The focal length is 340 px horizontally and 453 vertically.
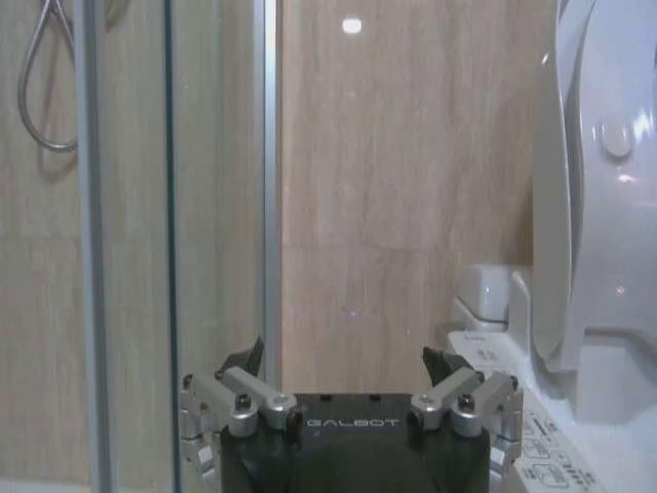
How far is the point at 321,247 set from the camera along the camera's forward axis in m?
0.721

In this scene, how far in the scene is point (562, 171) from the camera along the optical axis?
0.368 metres

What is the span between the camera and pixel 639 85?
379 millimetres

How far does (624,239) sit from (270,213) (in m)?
0.540

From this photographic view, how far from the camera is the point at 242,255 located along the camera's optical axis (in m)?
0.533

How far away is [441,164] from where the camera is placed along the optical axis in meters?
0.695

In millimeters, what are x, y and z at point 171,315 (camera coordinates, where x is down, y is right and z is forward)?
(41, -136, 286)

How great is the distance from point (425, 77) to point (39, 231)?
87.1 centimetres

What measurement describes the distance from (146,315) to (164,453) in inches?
3.53

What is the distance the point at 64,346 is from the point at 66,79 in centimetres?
42.9

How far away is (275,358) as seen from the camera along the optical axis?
640 millimetres

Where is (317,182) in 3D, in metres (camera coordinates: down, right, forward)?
(-0.114, -0.026, 0.717)

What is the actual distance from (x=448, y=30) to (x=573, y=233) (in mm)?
462

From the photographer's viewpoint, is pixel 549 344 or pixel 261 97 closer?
pixel 549 344

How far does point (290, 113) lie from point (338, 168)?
13.8 centimetres

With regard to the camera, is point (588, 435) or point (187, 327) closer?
point (187, 327)

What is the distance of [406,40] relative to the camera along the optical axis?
68.6 centimetres

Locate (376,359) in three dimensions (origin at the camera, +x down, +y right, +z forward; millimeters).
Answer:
(170, 98, 703)

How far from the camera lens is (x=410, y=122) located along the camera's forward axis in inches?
27.37

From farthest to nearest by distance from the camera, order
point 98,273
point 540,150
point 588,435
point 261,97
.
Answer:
1. point 261,97
2. point 540,150
3. point 588,435
4. point 98,273

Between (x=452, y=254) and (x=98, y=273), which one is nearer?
(x=98, y=273)

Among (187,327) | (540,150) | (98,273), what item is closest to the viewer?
(98,273)

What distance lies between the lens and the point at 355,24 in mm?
693
